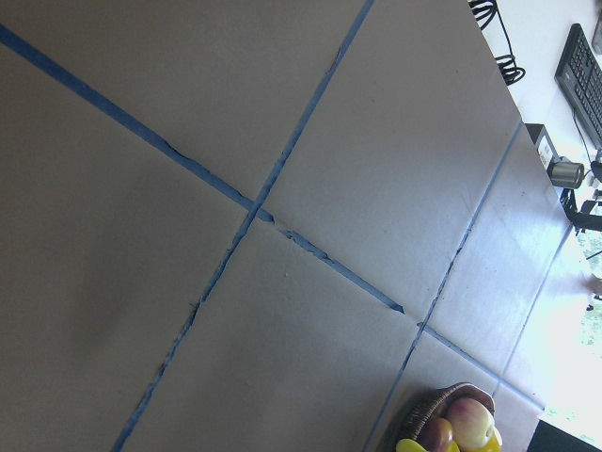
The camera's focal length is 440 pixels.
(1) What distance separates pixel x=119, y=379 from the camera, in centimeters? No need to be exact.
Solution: 38 cm
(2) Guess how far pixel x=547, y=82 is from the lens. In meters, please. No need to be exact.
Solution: 1.01 m
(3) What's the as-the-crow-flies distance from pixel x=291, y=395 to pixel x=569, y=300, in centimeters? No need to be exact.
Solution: 96 cm
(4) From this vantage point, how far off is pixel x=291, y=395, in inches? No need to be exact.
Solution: 21 in
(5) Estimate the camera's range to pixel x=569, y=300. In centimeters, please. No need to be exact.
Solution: 116 cm
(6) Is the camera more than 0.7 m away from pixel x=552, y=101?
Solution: yes
